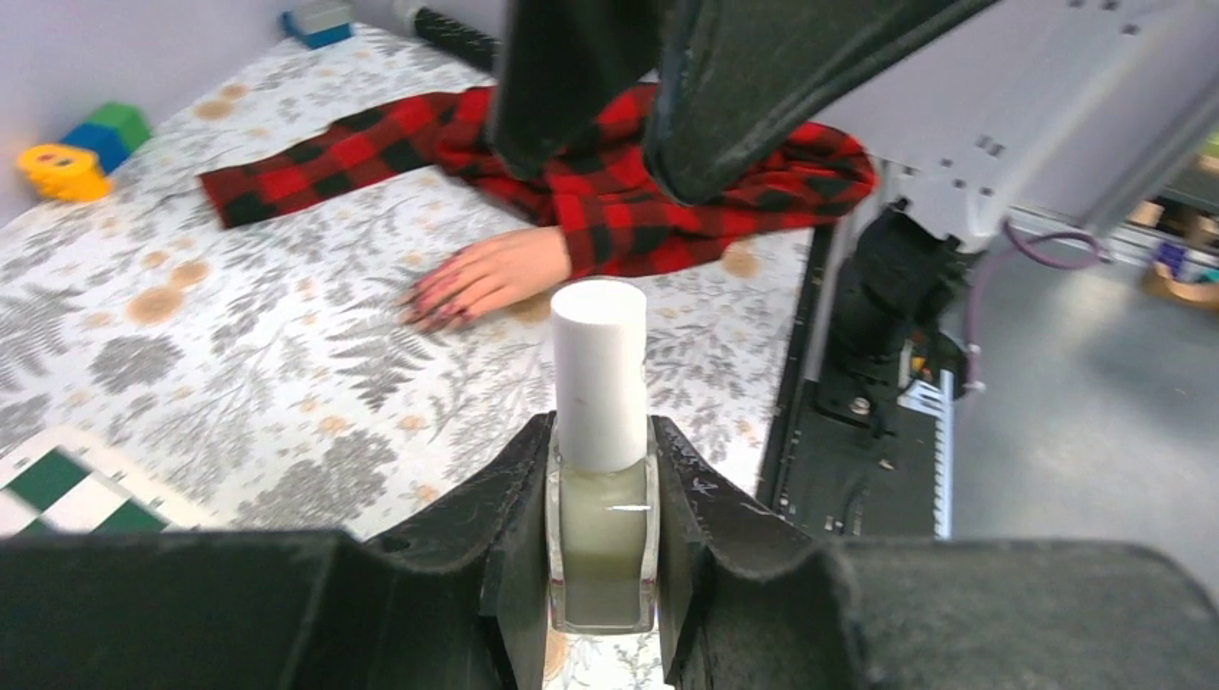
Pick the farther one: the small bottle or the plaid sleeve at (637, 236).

The plaid sleeve

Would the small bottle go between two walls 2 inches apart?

Yes

